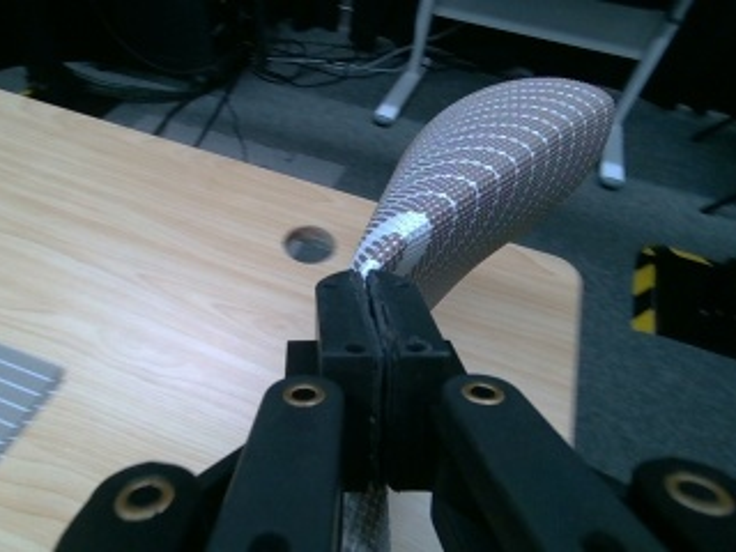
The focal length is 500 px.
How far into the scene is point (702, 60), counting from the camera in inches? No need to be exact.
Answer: It's about 77 inches away.
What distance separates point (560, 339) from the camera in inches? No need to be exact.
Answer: Estimated at 18 inches.
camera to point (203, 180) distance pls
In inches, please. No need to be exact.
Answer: I'd say 20 inches.
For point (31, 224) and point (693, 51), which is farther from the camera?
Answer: I'd go with point (693, 51).
